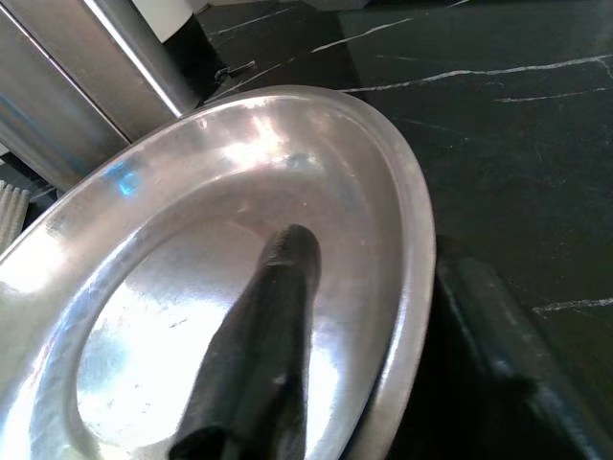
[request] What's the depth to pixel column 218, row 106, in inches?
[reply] Depth: 7 inches.
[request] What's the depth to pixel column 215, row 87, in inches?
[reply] Depth: 12 inches.
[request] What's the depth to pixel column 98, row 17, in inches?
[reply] Depth: 8 inches.
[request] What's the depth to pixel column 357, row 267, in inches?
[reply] Depth: 5 inches.
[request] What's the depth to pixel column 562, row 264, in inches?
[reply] Depth: 4 inches.
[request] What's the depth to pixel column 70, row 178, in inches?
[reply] Depth: 9 inches.
